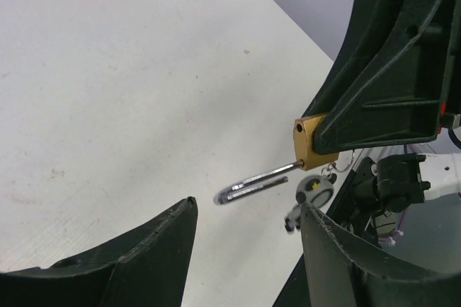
i need the depth for the brass padlock near (314, 160)

180 millimetres

left/right distance from the fingertips to the brass padlock near (314, 160)

38 millimetres to the right

